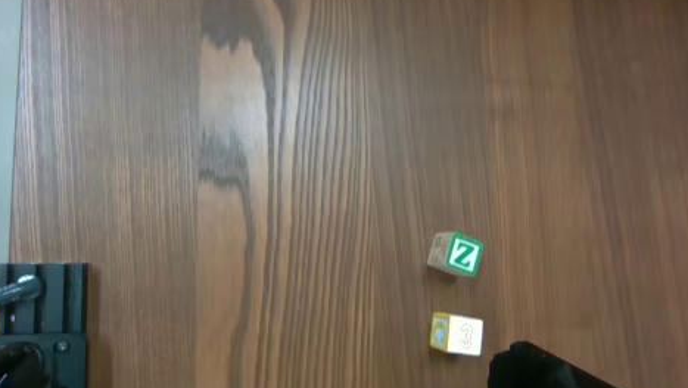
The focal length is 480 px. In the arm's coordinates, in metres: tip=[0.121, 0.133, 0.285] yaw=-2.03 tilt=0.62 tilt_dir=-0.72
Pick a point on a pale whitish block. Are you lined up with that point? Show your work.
Pale whitish block: at (455, 329)
Spot straight below the gripper: (203, 289)
Gap right in the picture ≈ 0.205 m
Gap up in the picture ≈ -0.030 m
Picture right, in the arm's axes = (cos(yaw), sin(yaw)) = (cos(-2.03), sin(-2.03)) = (-0.443, -0.896)
Picture up, in the arm's axes = (-sin(yaw), cos(yaw)) = (0.896, -0.443)
Move = gap right · picture right + gap up · picture up = 0.205 · (-0.443, -0.896) + (-0.030) · (0.896, -0.443) = (-0.118, -0.170) m
New position = tip + move = (0.121, 0.133) + (-0.118, -0.170) = (0.003, -0.037) m
Length of the move = √((-0.118)² + (-0.170)²) = 0.207 m
Lined up (within 0.02 m)? 0.207 ≥ 0.02, so no
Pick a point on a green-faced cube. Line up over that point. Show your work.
Green-faced cube: at (455, 254)
Spot straight below the gripper: (203, 289)
Gap right in the picture ≈ 0.206 m
Gap up in the picture ≈ 0.030 m
Picture right, in the arm's axes = (cos(yaw), sin(yaw)) = (cos(-2.03), sin(-2.03)) = (-0.443, -0.896)
Picture up, in the arm's axes = (-sin(yaw), cos(yaw)) = (0.896, -0.443)
Move = gap right · picture right + gap up · picture up = 0.206 · (-0.443, -0.896) + 0.030 · (0.896, -0.443) = (-0.064, -0.198) m
New position = tip + move = (0.121, 0.133) + (-0.064, -0.198) = (0.057, -0.065) m
Length of the move = √((-0.064)² + (-0.198)²) = 0.208 m
Lined up to begin with (within 0.02 m)? 0.208 ≥ 0.02, so no
